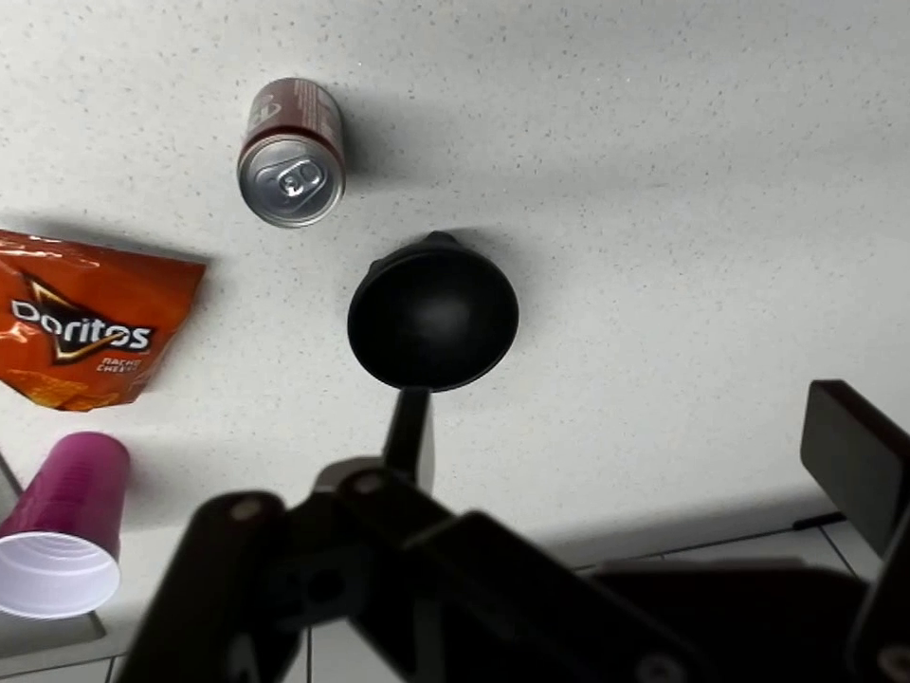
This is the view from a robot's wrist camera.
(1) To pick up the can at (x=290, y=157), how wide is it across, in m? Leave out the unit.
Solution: 0.050
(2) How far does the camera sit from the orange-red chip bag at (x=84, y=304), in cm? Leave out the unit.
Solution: 44.4
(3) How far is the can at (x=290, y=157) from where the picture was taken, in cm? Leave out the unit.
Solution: 35.6
